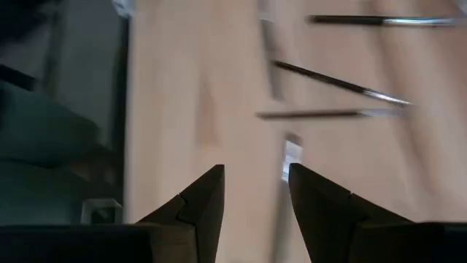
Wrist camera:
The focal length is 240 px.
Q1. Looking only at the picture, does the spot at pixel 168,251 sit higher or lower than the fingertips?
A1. Lower.

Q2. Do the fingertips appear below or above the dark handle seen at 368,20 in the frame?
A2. Below.

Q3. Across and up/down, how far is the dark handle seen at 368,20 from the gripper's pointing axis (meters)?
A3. Right by 0.128 meters, up by 0.078 meters.

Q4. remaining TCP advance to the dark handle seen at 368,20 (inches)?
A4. 7.1 inches.

